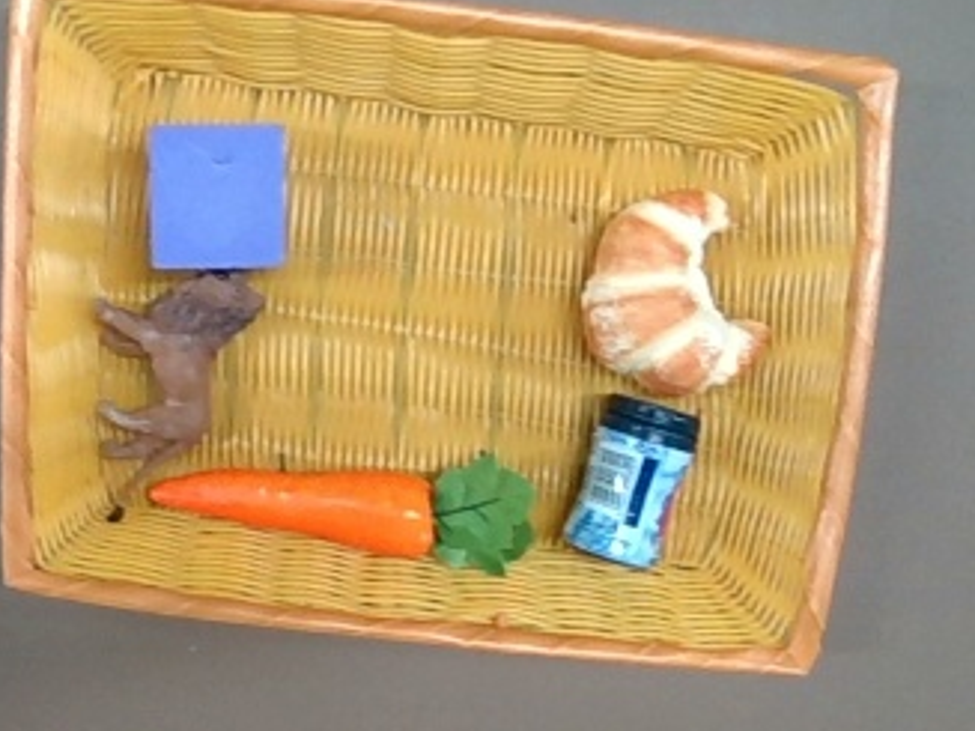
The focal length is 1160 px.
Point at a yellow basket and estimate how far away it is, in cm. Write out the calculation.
Location: (469, 144)
Opposite edges: (3, 274), (868, 372)
Apparent span = sqrt((868 - 3)^2 + (372 - 274)^2) = 871 px
Physical span ≈ 39.0 cm
Depth = focal length * physical span / apparent span = 1160 * 39.0 / 871 = 51.9 cm
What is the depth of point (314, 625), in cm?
52.9
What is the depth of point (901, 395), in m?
0.578
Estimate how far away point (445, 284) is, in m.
0.570
